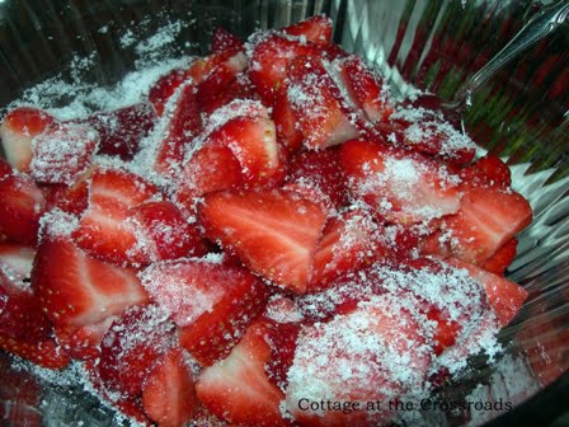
Q: Does a 1 cm opening suffice to grasp the sliced strawberry located at 206,303 across its width?
A: Nope
Q: Where along the depth axis is the sliced strawberry located at 206,303, counting from the camera (cm)? Leave out the unit.
A: 22.3
